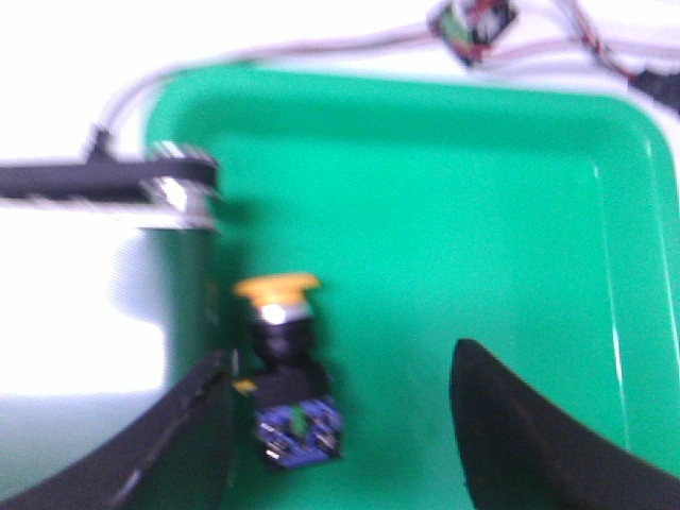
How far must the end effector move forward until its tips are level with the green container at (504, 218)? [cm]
17 cm
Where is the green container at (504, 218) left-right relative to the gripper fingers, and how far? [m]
Right by 0.09 m
